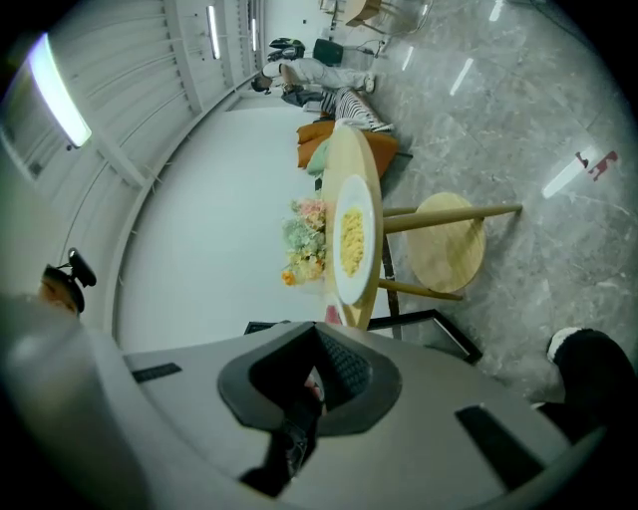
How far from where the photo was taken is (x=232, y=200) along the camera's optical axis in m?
1.276

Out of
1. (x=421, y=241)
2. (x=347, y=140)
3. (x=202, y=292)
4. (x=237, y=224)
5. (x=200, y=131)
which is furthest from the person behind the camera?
(x=200, y=131)

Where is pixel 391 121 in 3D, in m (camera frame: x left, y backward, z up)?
(-0.678, -1.041, 1.204)

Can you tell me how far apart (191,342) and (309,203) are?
1287mm

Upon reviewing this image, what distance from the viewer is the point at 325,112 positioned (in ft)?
5.597

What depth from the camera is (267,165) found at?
1473mm

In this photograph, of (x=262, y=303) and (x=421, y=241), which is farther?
(x=262, y=303)

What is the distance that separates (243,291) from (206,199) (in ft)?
3.316

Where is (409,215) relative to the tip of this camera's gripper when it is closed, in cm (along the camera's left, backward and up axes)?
(-21.3, -19.7, 13.4)

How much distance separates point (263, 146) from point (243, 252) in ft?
4.596

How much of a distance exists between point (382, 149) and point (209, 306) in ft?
5.412

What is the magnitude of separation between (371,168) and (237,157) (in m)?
1.972

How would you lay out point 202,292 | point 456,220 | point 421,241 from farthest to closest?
point 202,292, point 421,241, point 456,220

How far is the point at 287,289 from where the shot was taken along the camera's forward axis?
1.061 metres

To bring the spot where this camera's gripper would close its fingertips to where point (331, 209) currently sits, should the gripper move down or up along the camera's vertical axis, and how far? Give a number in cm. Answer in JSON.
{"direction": "up", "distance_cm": 16.0}

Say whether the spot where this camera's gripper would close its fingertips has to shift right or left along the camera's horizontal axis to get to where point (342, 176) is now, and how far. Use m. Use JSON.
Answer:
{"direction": "right", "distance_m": 0.052}

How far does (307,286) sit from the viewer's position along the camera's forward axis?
489mm

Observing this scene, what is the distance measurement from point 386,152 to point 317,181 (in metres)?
0.710

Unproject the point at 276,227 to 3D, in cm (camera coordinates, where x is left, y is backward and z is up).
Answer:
(34.0, -122.3, 20.2)

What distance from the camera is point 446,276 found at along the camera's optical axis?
44.1cm

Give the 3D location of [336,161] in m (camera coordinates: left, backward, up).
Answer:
(-0.042, -0.304, 0.200)

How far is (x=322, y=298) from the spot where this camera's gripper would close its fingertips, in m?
0.400

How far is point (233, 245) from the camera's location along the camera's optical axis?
3.693 feet

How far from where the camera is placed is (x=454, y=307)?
0.605 m

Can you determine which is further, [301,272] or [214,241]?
[214,241]

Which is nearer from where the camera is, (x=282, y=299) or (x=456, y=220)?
(x=456, y=220)

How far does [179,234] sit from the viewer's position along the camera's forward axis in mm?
1104
